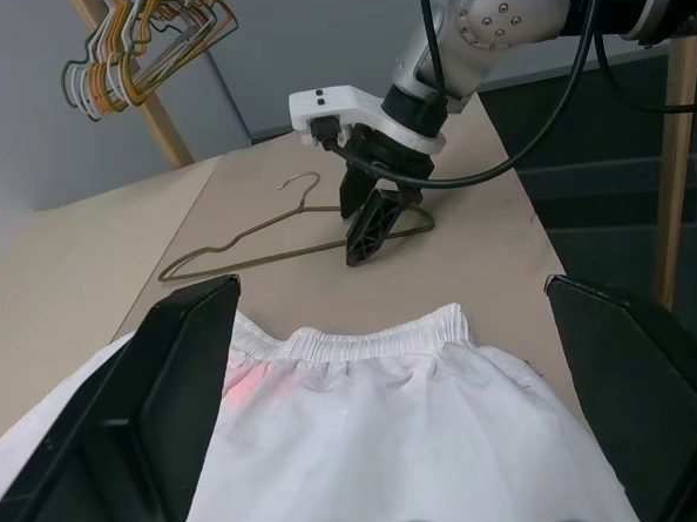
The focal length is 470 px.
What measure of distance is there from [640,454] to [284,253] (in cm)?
37.0

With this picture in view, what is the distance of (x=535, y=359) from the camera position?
0.25 m

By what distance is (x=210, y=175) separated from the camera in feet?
2.17

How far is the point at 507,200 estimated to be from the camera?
14.57 inches

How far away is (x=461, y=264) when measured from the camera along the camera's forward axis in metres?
0.33

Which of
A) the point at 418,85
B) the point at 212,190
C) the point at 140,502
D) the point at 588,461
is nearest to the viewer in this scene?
the point at 140,502

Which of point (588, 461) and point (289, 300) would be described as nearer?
point (588, 461)

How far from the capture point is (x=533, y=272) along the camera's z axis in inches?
11.85

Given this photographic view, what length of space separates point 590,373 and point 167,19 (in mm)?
778

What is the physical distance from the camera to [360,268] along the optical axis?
1.210 feet

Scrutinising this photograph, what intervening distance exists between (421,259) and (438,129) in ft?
0.32

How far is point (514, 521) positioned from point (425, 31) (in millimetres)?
290

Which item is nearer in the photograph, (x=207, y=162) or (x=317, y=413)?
(x=317, y=413)

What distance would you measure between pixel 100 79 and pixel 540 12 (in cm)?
52.9

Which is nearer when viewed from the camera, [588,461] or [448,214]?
[588,461]

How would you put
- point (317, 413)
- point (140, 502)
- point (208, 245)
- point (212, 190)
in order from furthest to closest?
point (212, 190), point (208, 245), point (317, 413), point (140, 502)

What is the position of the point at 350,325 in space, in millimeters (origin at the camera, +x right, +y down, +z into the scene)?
(1, 45, 323)

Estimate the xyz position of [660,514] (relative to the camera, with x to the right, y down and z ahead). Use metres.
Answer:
(0.046, 0.037, 0.066)

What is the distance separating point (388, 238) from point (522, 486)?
22.7cm

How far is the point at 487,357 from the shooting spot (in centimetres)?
25.1

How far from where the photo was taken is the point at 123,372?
0.212 feet

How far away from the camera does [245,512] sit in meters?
0.22

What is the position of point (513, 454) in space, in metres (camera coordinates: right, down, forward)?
(0.075, 0.088, 0.207)
